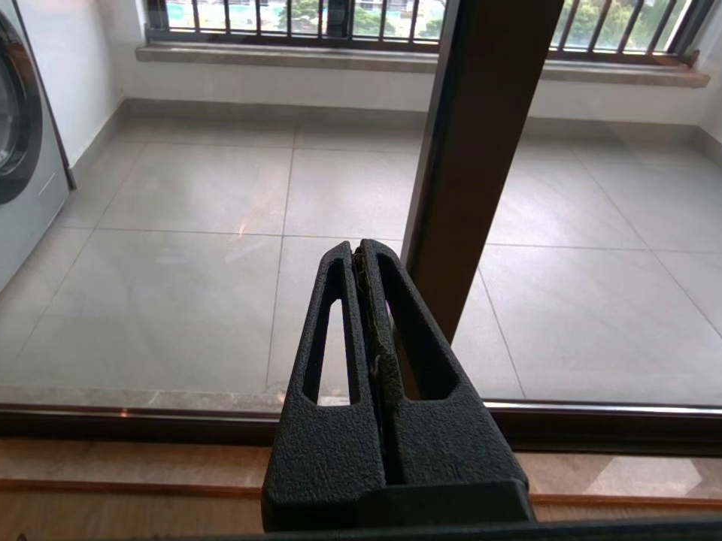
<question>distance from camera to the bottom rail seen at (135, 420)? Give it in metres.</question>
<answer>1.048</answer>
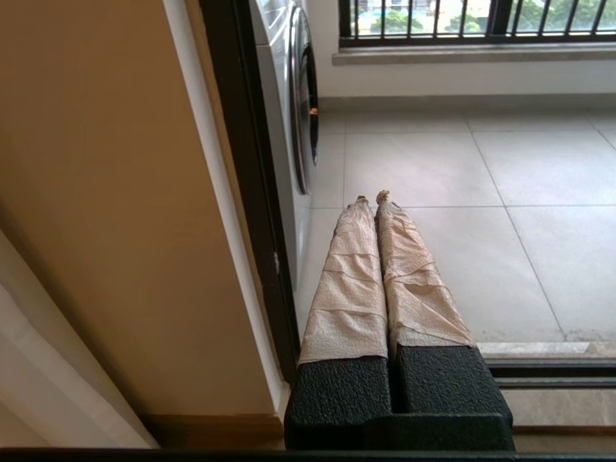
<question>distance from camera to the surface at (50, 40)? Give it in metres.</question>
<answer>0.517</answer>
